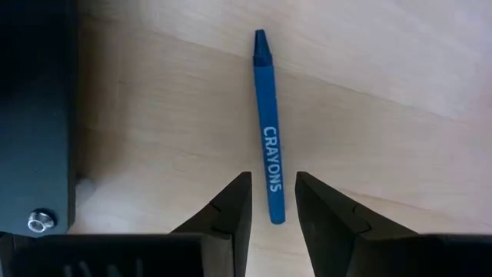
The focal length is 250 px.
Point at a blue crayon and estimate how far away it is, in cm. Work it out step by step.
Position in the image: (268, 131)
Opposite edges: (260, 29), (277, 224)
Size in pixels = sqrt((277 - 260)^2 + (224 - 29)^2) = 196 px
True size: about 8.8 cm
Depth = focal length * true size / size in pixels = 250 * 8.8 / 196 = 11.2 cm
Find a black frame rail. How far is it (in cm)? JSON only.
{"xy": [34, 115], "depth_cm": 8.3}
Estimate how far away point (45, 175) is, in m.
0.09
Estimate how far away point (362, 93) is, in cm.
10.3
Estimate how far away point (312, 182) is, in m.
0.09
